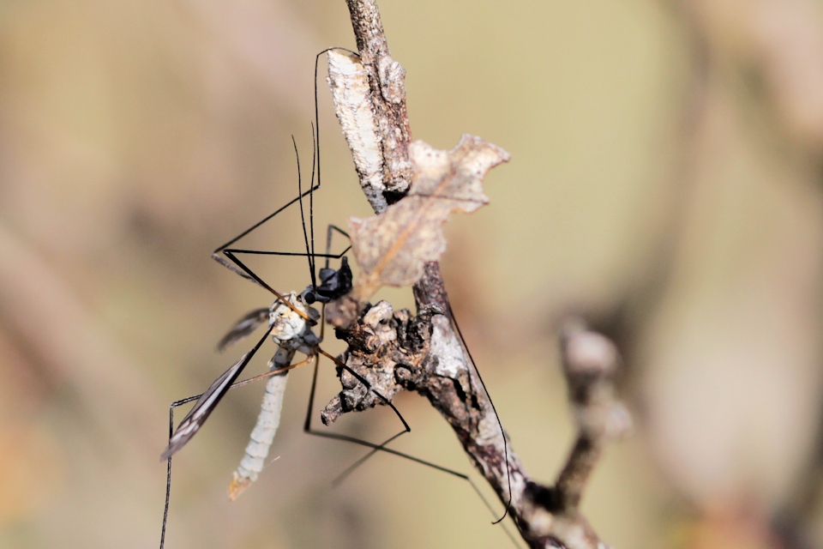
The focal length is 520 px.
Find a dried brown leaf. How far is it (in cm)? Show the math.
Position in the image: (419, 215)
Opposite edges: (335, 322), (483, 140)
Apparent span = sqrt((483 - 335)^2 + (322 - 140)^2) = 235 px
True span: about 1.7 cm
Depth = focal length * true span / apparent span = 520 * 1.7 / 235 = 3.8 cm
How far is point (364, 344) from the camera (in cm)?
4.4
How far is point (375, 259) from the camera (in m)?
0.038
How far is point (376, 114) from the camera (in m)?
0.040
